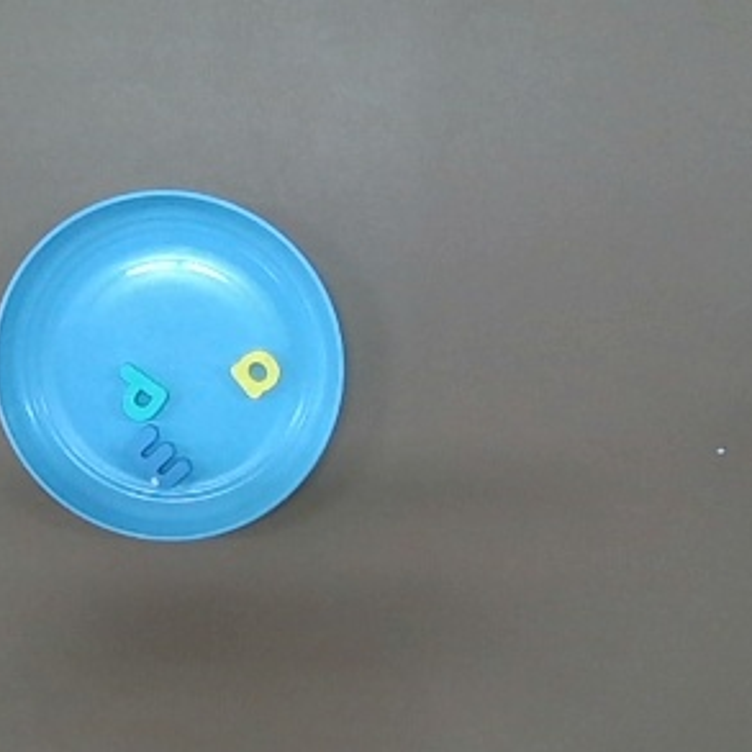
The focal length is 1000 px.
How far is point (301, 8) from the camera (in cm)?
54.8
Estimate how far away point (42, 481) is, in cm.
56.5
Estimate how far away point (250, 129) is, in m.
0.559
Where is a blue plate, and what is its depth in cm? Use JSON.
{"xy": [165, 340], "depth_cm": 57.1}
